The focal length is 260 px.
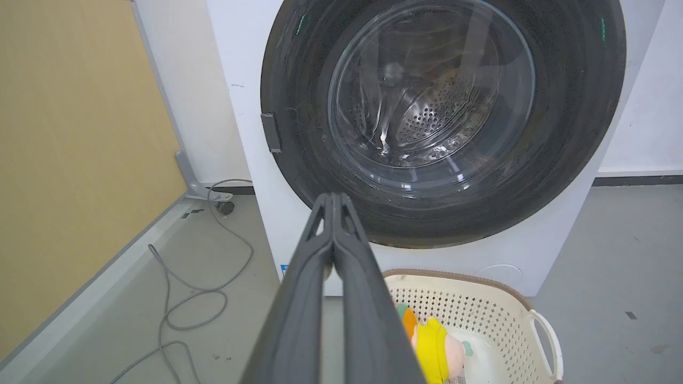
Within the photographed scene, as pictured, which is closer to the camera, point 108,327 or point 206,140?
point 108,327

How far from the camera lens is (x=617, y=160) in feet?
3.02

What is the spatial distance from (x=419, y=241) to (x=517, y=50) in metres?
0.34

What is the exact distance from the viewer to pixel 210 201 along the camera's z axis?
3.727 ft

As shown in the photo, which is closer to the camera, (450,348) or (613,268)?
(450,348)

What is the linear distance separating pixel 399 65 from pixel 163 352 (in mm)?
788

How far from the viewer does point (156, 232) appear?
0.96 metres

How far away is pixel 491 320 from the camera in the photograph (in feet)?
1.72

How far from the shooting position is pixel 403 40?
378 mm

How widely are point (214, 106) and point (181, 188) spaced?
36.1 cm

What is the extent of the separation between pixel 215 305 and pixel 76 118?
0.61m

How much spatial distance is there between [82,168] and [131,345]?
0.48 m

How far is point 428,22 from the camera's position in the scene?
0.36 m

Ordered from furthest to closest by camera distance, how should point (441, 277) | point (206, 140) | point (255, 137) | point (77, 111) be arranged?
1. point (206, 140)
2. point (77, 111)
3. point (441, 277)
4. point (255, 137)

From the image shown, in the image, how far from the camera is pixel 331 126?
0.44 metres

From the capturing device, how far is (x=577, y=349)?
1.686 ft

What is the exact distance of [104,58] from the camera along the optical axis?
710 mm

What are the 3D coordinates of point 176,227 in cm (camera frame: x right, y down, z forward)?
(-64.0, 16.5, 101.1)

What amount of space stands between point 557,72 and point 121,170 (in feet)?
3.51

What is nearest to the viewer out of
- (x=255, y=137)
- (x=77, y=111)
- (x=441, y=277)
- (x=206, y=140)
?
(x=255, y=137)

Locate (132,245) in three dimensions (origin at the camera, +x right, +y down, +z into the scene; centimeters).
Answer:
(-67.9, 19.5, 83.3)

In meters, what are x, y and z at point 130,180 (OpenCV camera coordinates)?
(-0.671, -0.015, 0.821)

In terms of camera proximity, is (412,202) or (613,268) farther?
(613,268)
